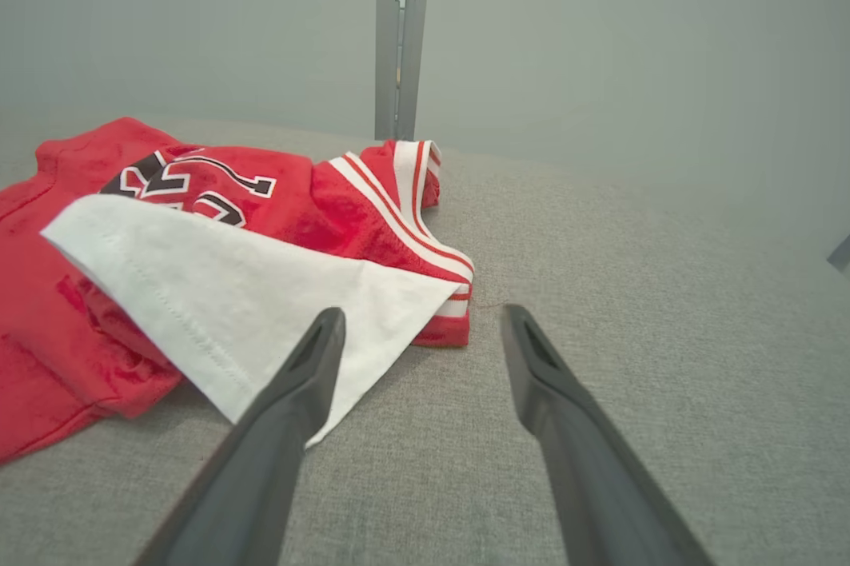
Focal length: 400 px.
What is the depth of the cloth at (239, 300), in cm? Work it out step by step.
Physical span: about 7.4 cm
Edges: (213, 403), (257, 234)
Span in the image = sqrt((257 - 213)^2 + (403 - 234)^2) = 175 px
Distance = focal length * physical span / span in the image = 400 * 7.4 / 175 = 16.9 cm
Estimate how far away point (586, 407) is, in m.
0.073
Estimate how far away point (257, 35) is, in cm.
64.3
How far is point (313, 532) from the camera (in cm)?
15.3
